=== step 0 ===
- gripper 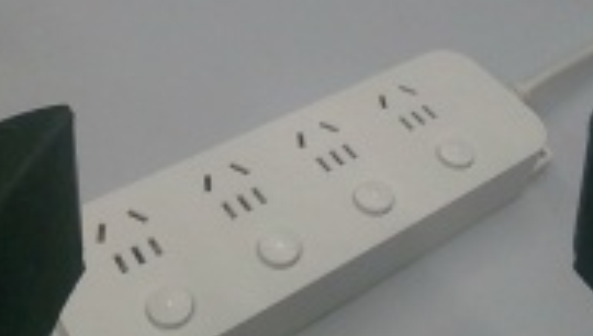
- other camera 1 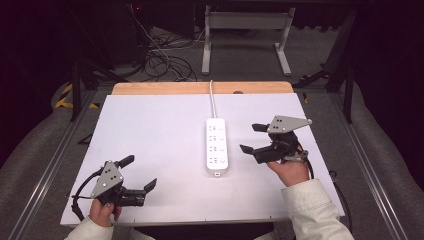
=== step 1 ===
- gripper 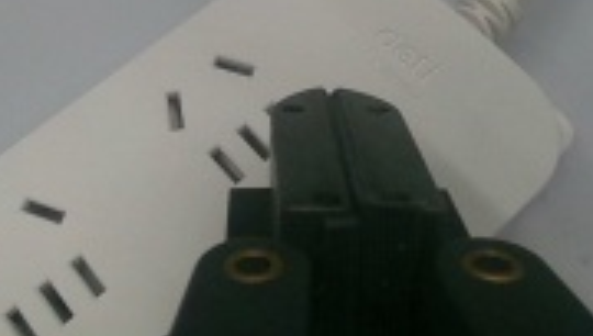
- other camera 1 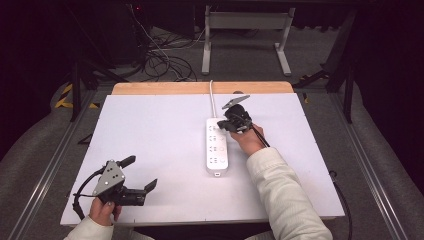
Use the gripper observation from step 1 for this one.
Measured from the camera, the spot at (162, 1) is 173 millimetres away.
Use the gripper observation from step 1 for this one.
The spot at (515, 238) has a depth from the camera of 153 millimetres.
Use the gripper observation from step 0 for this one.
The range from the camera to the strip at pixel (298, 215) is 258 millimetres.
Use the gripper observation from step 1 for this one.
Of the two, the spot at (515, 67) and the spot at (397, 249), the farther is the spot at (515, 67).
